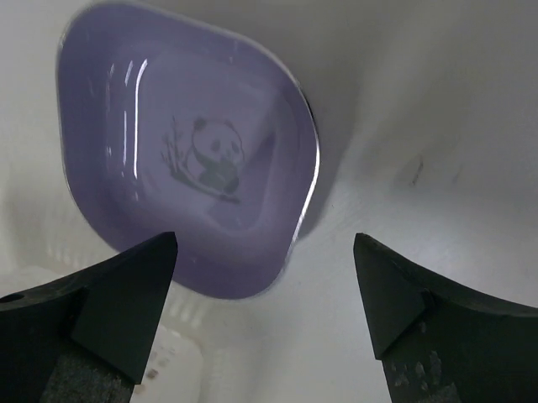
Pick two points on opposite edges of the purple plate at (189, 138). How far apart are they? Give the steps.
Physical span ≈ 14.8 cm
Edge pixels: (58, 106), (309, 196)
Span in the image = √((309 - 58)² + (196 - 106)²) = 267 px
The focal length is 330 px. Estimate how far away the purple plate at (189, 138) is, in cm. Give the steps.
Distance from the camera = focal length · physical span / span in the image = 330 · 14.8 / 267 = 18.3 cm
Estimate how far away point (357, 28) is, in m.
0.142
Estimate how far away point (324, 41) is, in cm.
14.8
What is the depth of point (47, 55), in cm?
21.0
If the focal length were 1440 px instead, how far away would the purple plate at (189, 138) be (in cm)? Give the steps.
Distance from the camera = focal length · physical span / span in the image = 1440 · 14.8 / 267 = 79.8 cm
